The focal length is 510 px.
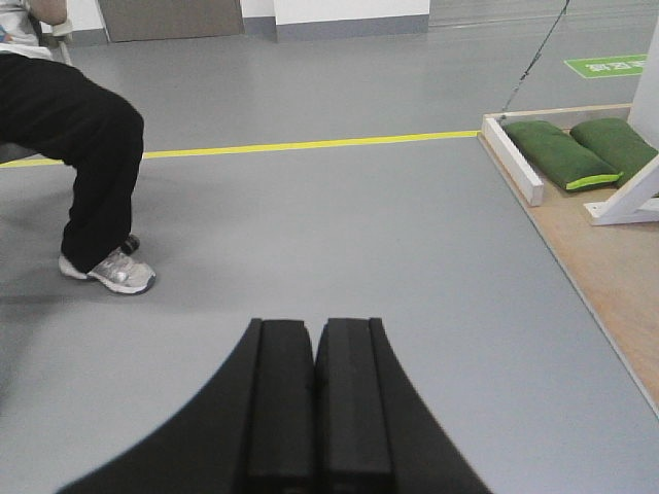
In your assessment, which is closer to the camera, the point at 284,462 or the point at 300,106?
the point at 284,462

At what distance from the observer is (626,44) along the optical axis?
111.40 inches

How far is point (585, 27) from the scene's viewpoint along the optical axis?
310.9cm

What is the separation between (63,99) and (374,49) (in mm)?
2170

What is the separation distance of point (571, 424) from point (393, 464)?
1134mm

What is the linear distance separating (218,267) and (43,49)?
0.766 m

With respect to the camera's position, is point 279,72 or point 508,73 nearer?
point 508,73

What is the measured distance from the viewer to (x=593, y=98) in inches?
91.59

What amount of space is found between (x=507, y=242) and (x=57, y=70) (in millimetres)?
1308

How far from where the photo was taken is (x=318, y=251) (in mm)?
1545

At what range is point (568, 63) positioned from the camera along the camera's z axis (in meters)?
2.661

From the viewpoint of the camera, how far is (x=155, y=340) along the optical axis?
1303mm

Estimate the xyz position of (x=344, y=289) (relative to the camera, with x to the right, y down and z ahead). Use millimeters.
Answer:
(77, 180, 1406)

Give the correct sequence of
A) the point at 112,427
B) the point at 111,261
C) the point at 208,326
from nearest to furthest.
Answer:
the point at 112,427 → the point at 208,326 → the point at 111,261

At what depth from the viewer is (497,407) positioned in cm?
108.2

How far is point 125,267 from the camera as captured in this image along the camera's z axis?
1.443 m

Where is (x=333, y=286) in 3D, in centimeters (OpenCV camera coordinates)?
(4.6, 17.3, 141.7)

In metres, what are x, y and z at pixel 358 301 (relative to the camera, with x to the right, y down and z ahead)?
(0.114, 0.205, 1.364)

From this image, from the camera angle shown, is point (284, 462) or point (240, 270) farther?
point (240, 270)

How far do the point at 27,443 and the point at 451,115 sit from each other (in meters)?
1.929

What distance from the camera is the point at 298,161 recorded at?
6.573 feet

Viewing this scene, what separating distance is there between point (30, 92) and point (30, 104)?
0.097ft

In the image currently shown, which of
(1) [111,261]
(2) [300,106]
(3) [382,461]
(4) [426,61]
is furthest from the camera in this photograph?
(4) [426,61]
